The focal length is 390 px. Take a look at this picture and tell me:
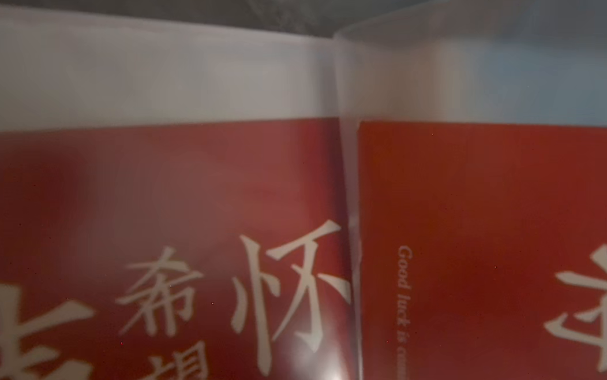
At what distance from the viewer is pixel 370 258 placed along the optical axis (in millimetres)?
107

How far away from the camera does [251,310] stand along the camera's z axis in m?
0.108

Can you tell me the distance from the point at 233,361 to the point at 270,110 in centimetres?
6.5

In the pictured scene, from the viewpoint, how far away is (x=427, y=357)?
0.098 meters

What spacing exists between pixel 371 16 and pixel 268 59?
0.125ft

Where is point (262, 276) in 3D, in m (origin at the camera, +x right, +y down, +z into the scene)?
(-0.011, 0.023, 0.110)

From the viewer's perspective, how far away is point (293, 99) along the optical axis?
11.5 cm

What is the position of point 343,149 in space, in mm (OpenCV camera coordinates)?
(13, -12, 119)

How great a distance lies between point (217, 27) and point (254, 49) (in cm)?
1.0

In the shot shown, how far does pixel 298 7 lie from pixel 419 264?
7.6 centimetres

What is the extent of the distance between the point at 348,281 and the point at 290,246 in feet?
0.076

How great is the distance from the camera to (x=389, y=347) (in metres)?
0.107

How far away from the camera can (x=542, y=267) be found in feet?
0.252

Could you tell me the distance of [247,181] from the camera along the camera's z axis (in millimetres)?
109

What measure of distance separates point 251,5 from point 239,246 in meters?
0.061

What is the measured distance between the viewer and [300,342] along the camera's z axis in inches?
4.53

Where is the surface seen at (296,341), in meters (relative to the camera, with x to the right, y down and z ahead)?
(-0.001, 0.042, 0.114)

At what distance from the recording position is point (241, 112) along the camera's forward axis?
109 mm
